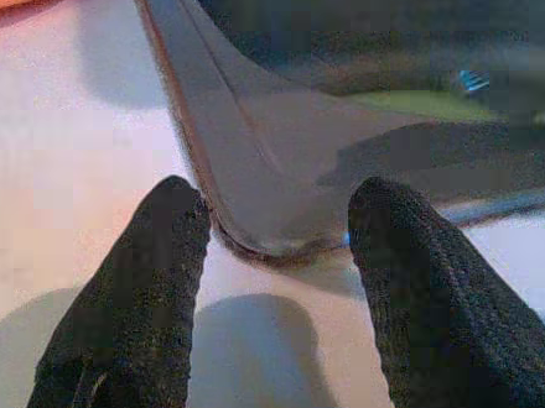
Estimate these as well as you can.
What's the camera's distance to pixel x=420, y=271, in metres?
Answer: 0.074
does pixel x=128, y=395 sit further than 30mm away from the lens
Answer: yes
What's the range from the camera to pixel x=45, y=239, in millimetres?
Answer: 139
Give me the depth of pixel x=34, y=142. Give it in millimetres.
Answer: 170
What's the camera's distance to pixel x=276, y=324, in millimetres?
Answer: 122
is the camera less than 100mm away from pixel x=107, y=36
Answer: no
